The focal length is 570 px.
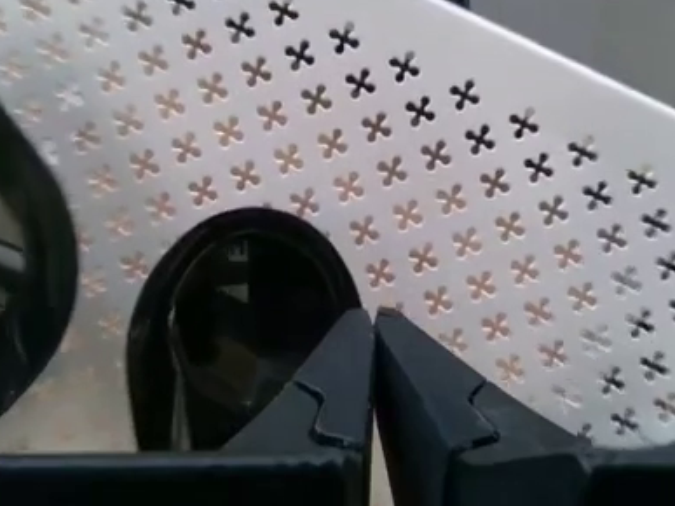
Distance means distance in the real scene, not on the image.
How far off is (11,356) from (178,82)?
0.241 feet

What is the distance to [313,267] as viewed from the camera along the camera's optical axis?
5.39 inches

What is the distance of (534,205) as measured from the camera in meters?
0.138

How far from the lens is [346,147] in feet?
0.450

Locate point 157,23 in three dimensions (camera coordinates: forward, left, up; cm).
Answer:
(13.4, 4.4, 5.6)

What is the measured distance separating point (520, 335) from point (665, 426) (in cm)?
4.3

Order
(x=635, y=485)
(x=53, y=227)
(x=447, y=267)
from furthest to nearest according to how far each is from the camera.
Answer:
(x=447, y=267) → (x=53, y=227) → (x=635, y=485)

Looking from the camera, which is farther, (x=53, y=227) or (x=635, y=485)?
(x=53, y=227)

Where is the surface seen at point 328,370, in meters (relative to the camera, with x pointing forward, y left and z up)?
(0.077, 0.001, -0.016)

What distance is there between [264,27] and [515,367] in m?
0.104

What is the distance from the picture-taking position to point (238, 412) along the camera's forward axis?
0.137m

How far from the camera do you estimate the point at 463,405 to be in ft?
0.222

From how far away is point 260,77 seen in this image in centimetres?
13.5

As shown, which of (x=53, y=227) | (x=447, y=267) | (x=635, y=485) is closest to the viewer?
(x=635, y=485)

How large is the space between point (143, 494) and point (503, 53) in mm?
129

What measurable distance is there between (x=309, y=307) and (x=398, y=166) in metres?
0.041

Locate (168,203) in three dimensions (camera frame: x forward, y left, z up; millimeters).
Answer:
(138, 42, 12)

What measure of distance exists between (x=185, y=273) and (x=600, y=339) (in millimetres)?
104

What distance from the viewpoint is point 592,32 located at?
0.920 ft

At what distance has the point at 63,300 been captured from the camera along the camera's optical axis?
0.120 meters

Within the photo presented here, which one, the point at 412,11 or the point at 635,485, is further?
the point at 412,11

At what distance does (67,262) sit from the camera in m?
0.120

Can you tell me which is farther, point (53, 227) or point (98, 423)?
point (98, 423)
